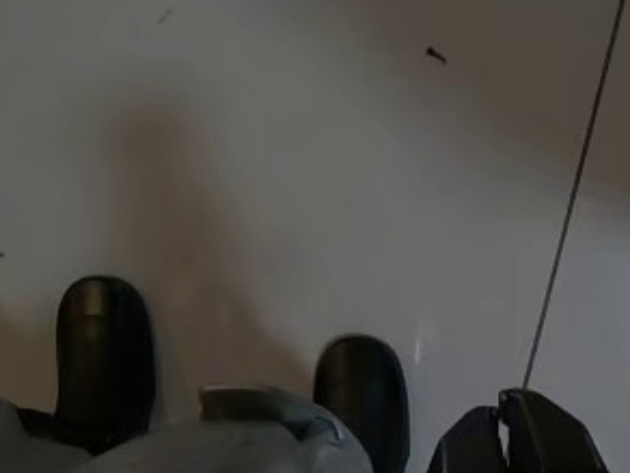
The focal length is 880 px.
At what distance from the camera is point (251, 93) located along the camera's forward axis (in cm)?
66.5

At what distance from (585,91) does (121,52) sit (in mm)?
348

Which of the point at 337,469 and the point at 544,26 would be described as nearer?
the point at 337,469

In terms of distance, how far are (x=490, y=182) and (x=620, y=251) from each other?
10.8cm

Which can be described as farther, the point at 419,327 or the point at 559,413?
the point at 419,327

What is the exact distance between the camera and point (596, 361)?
0.619 m

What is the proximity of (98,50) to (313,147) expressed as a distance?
0.181 m

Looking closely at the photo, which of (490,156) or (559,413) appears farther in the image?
(490,156)

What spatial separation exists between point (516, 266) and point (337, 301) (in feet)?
0.448

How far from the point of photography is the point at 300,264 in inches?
26.02

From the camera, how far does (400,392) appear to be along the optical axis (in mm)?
625

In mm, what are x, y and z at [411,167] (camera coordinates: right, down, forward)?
(73, -51, 643)

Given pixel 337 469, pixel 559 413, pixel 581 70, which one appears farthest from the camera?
pixel 581 70

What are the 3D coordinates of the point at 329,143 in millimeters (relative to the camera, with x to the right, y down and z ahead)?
(12, -69, 655)

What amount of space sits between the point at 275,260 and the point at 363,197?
3.23 inches

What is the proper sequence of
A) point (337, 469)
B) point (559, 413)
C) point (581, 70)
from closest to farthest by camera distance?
point (559, 413), point (337, 469), point (581, 70)

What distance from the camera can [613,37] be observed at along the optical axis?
61.2 centimetres

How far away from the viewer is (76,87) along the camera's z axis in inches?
27.27

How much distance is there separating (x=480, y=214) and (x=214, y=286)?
0.682 feet

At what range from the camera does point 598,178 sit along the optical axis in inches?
24.25

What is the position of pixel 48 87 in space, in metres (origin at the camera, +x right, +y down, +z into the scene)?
(-0.199, -0.112, 0.697)

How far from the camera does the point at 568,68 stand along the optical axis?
2.032ft

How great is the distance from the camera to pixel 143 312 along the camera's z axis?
0.675 metres
